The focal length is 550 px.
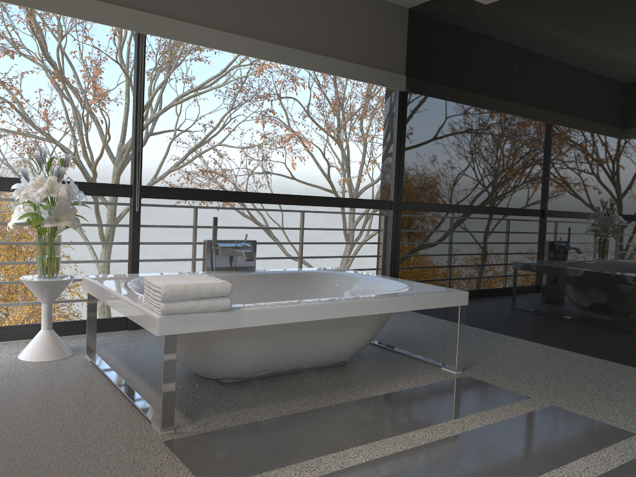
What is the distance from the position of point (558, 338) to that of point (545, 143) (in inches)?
58.9

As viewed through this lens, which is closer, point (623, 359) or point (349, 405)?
point (349, 405)

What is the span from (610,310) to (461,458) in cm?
223

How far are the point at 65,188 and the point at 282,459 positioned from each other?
2074mm

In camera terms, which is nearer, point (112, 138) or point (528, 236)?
point (528, 236)

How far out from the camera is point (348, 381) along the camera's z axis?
3.14m

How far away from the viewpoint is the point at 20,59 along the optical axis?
5284 millimetres

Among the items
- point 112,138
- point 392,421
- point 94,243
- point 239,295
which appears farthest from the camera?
point 94,243

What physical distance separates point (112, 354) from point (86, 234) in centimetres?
221

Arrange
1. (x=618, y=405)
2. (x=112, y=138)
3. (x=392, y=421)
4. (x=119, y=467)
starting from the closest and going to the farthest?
(x=119, y=467), (x=392, y=421), (x=618, y=405), (x=112, y=138)

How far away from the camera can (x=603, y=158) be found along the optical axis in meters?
3.90

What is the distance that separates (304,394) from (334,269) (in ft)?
5.06

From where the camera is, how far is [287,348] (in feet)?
9.78

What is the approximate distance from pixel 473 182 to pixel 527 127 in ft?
2.18

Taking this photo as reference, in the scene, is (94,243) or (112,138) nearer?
(112,138)

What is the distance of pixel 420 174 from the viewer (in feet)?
17.5

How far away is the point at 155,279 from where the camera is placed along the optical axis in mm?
2439

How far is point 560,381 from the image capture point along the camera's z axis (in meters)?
3.33

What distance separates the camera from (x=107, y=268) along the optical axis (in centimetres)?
1623

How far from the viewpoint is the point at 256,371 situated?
2.99 meters

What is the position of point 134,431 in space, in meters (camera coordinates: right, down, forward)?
(-0.77, 0.84, 2.33)

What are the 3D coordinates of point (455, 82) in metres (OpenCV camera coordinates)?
(1.25, -1.36, 4.99)

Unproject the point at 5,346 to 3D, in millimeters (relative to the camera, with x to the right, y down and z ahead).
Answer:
(-1995, 727, 3513)
